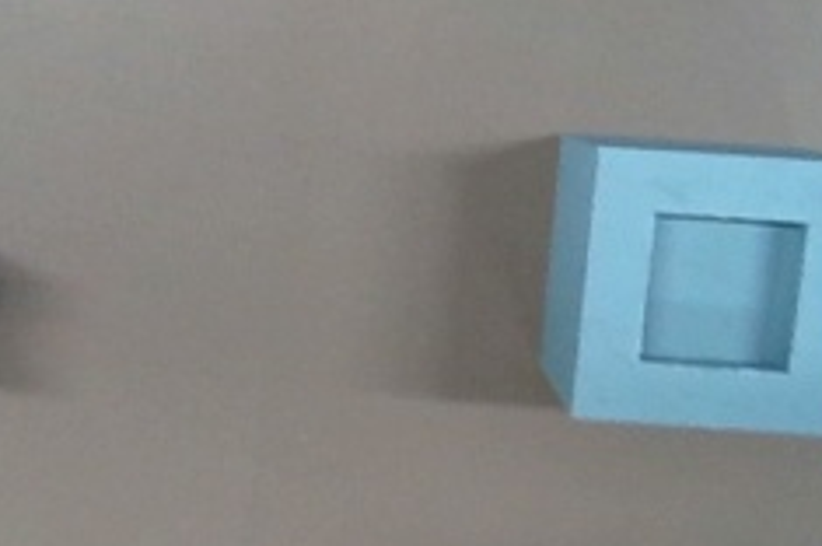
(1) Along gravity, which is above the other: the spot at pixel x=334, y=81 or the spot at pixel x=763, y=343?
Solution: spot at pixel x=763, y=343
